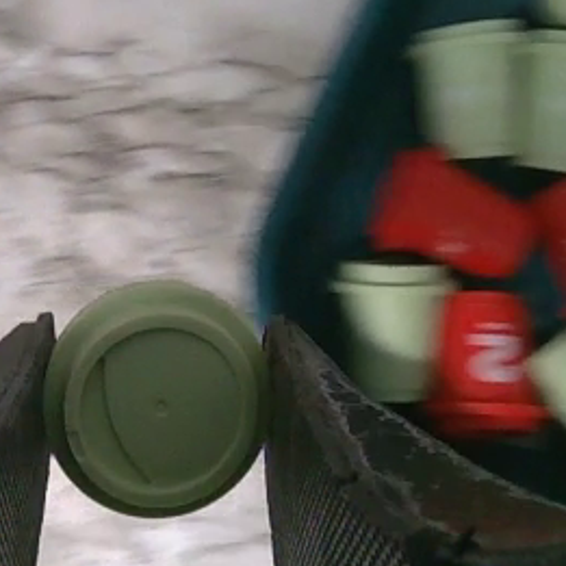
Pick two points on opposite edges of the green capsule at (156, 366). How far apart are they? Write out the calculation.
Real span ≈ 3.6 cm
Edges: (156, 280), (156, 517)
Span in the image = 517 - 280 = 237 px
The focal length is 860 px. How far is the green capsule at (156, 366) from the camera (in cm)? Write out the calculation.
Depth = focal length * real span / span in the image = 860 * 3.6 / 237 = 13.1 cm
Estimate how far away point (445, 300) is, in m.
0.27
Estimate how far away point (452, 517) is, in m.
0.07
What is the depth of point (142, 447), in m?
0.13
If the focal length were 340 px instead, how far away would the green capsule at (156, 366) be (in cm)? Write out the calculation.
Depth = focal length * real span / span in the image = 340 * 3.6 / 237 = 5.2 cm
